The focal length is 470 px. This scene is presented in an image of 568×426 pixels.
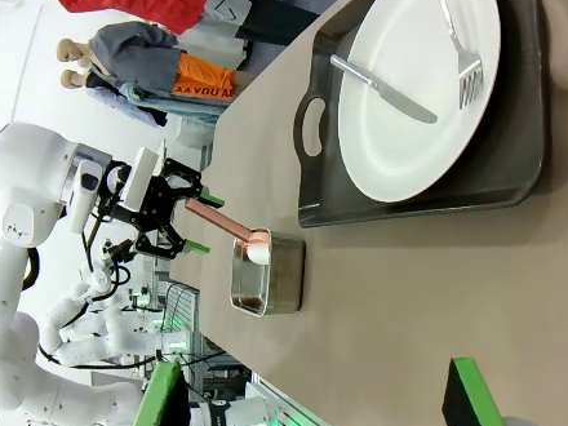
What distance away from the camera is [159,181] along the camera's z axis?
63.1 cm

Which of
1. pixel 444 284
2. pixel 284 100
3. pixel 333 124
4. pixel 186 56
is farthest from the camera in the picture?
pixel 186 56

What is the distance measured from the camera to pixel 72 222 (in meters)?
0.563

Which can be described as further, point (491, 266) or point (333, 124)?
point (333, 124)

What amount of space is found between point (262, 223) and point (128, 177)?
338mm

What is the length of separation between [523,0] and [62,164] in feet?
1.819

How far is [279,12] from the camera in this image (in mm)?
2392

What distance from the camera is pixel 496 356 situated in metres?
0.319

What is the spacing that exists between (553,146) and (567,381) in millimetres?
167

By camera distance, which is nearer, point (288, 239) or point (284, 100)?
point (288, 239)

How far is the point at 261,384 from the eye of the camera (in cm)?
115.3

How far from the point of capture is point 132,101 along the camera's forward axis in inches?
128.42

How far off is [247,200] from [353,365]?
51.0 cm

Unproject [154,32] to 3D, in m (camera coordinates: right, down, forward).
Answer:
(-0.934, -1.280, 3.078)

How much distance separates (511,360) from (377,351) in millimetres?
180

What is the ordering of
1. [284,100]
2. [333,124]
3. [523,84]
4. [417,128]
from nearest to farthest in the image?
[523,84], [417,128], [333,124], [284,100]

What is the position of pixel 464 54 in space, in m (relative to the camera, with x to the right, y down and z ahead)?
(0.155, -0.142, 0.375)

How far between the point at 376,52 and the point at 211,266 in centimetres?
79.2

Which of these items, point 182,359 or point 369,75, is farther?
point 182,359

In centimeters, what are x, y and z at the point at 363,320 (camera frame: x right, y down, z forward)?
(8.7, 11.9, 50.2)

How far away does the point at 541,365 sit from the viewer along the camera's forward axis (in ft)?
0.914

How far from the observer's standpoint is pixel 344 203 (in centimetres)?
56.8

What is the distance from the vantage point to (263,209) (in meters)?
0.847
